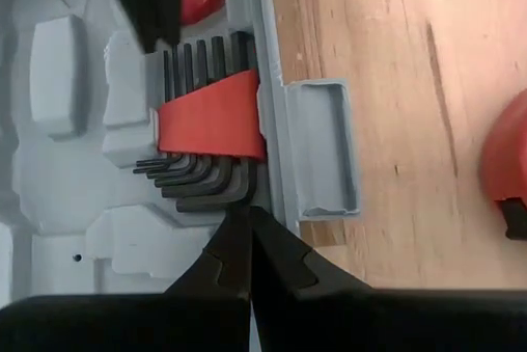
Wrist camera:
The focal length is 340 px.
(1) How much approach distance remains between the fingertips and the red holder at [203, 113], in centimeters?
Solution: 1 cm
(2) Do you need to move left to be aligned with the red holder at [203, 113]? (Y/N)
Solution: Y
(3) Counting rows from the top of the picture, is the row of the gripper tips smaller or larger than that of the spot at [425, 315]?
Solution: Smaller
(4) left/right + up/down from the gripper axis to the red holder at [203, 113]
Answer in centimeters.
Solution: 2 cm to the left, 3 cm up
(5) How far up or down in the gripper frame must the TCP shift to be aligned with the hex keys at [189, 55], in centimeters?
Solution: 5 cm up
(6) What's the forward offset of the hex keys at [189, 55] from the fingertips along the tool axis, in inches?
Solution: 1 in
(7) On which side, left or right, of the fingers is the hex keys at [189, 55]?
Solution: Left
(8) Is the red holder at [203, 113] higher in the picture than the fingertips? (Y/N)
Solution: Y
